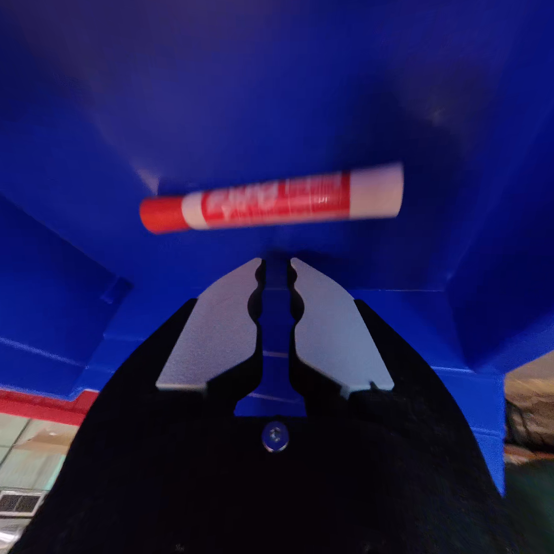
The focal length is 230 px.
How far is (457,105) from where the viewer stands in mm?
73

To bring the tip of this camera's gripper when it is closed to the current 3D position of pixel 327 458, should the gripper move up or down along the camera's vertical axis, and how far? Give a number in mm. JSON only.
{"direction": "down", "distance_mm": 45}

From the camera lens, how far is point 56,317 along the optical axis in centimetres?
17.1

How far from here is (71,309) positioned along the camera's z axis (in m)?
0.180

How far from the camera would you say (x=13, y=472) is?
4.128 m

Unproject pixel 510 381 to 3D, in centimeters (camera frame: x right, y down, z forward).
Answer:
(237.4, 106.7, 236.5)

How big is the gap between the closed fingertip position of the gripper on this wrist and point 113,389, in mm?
101

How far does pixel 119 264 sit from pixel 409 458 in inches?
8.75

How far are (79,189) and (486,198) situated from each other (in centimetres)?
20.0

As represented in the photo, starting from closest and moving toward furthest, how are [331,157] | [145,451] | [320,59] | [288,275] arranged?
[145,451]
[320,59]
[331,157]
[288,275]

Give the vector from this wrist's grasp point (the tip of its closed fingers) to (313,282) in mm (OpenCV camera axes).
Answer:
(17, 11, -39)

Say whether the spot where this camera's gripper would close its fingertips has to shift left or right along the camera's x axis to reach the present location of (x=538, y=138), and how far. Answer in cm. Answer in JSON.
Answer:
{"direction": "right", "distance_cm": 8.4}

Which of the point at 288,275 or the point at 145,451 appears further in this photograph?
the point at 288,275

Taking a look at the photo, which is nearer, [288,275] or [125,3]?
[125,3]

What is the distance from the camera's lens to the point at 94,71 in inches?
3.23

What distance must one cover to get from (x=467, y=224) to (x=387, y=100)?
6.8cm

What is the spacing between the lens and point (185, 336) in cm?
7.8

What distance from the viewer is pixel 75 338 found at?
0.596 ft

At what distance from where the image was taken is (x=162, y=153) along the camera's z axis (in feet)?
0.340

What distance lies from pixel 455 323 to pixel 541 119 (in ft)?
0.337

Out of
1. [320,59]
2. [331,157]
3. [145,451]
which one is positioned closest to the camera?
[145,451]

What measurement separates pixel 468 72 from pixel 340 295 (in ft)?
0.256

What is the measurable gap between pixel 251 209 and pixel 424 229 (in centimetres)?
8.4

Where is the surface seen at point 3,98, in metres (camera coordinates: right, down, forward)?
(-0.112, -0.073, 0.095)

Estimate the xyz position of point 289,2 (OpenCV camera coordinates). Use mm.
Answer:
(3, -72, 61)

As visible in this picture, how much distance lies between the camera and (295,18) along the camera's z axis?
6.3 cm
